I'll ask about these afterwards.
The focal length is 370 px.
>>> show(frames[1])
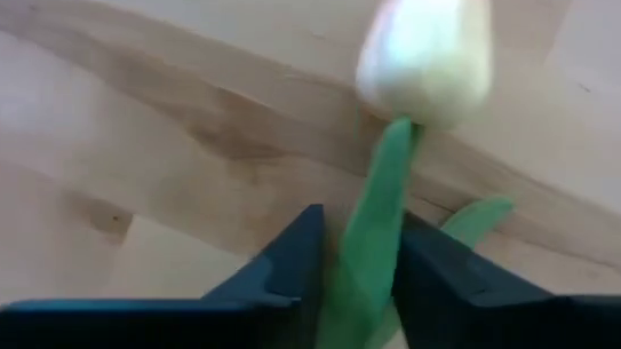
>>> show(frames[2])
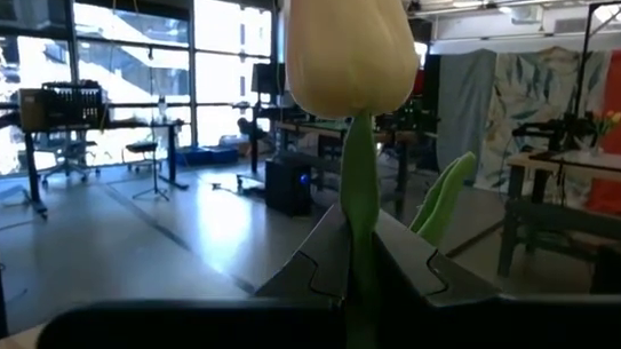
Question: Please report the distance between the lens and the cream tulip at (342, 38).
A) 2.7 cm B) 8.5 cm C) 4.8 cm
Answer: B

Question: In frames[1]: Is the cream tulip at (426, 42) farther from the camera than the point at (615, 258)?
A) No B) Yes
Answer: A

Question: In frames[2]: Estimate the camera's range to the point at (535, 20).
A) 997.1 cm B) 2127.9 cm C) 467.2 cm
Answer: C

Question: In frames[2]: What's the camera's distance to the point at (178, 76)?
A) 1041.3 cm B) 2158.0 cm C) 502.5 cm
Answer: C

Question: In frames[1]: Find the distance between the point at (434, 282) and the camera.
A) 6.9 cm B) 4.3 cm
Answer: A

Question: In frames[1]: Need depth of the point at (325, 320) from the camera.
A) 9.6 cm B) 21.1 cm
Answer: A

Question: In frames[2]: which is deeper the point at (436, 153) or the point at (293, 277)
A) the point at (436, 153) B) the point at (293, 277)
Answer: A

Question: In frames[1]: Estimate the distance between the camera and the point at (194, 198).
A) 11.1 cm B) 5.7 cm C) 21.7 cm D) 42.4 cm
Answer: A

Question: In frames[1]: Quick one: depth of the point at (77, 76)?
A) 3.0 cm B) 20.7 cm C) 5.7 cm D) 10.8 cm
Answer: D

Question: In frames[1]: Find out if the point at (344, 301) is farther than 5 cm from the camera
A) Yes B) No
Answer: A

